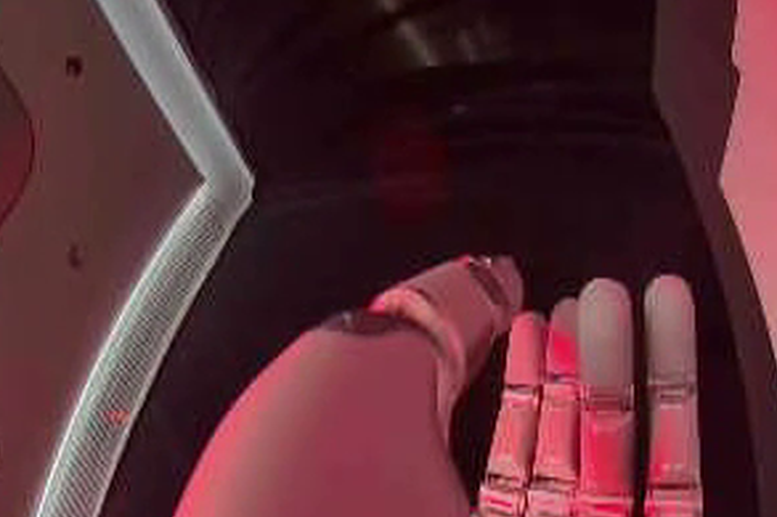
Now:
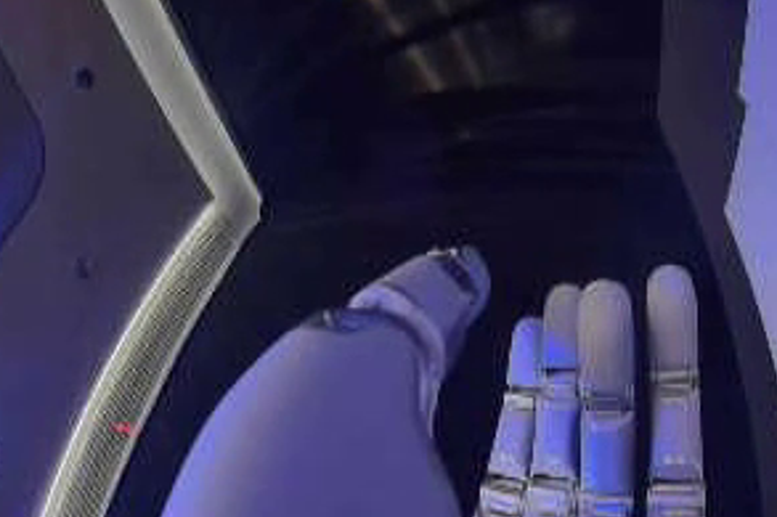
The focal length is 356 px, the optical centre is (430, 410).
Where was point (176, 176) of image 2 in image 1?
[167, 160]
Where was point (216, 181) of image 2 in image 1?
[207, 163]
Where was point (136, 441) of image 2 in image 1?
[132, 427]
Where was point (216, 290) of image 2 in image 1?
[210, 273]
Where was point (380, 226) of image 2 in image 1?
[374, 204]
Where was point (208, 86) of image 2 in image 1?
[198, 68]
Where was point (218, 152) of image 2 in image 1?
[210, 134]
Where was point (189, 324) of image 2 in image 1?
[184, 309]
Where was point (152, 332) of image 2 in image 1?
[147, 318]
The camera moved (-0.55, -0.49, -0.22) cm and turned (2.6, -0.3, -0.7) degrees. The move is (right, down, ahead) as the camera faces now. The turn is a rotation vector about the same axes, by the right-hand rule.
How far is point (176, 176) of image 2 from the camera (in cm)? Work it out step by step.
In image 1: (167, 160)
Lens distortion: too large to triangulate
Depth ≈ 118.9 cm
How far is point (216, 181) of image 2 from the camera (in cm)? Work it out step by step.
In image 1: (207, 163)
Lens distortion: too large to triangulate
Depth ≈ 134.0 cm
